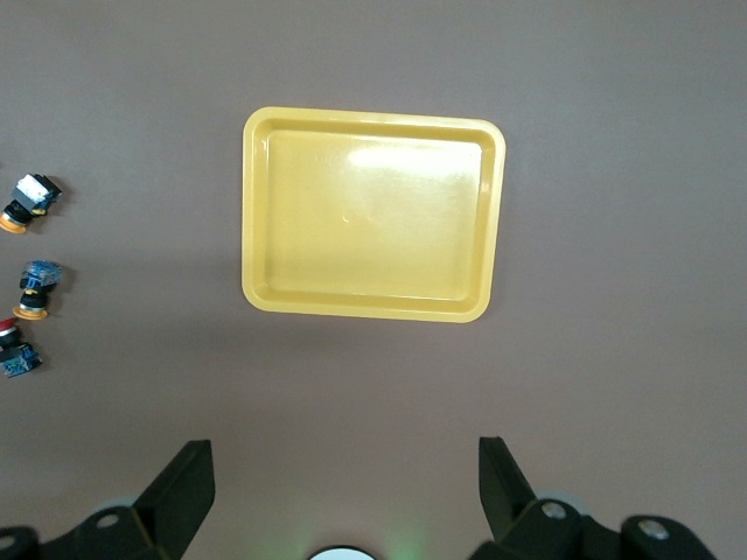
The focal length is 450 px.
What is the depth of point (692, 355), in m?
0.63
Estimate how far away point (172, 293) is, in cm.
63.5
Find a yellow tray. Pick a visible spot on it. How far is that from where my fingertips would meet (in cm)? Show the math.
Where the fingertips would meet: pixel (346, 446), depth ≈ 16.4 cm
Yellow tray: pixel (371, 207), depth ≈ 60.9 cm
Ahead = object depth − fingertip depth = 60.9 − 16.4 = 44.5 cm
Right of the fingertips ≈ 0.5 cm
Down from the fingertips ≈ -16.0 cm
Distance = √(ahead² + right² + down²) = √(44.5² + 0.5² + (-16.0)²) = 47.3 cm
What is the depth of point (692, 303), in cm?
62.1
